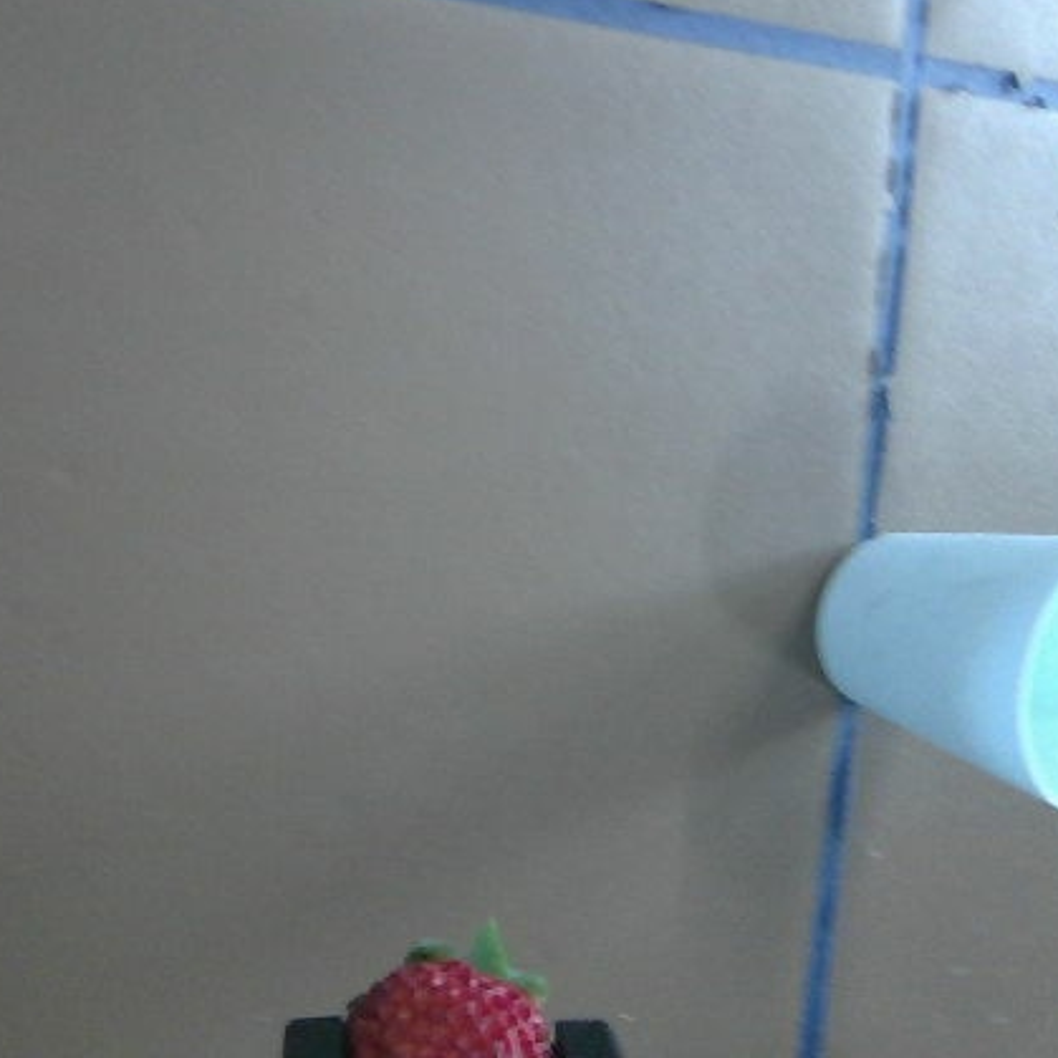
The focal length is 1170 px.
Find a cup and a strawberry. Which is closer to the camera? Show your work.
Cup: at (1018, 652), depth: about 31.8 cm
Strawberry: at (443, 1006), depth: about 14.8 cm
Compare the depths: 14.8 < 31.8
Closer to the camera: strawberry
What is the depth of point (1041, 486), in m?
0.41
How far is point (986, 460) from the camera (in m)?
0.40
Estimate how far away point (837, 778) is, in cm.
38.2
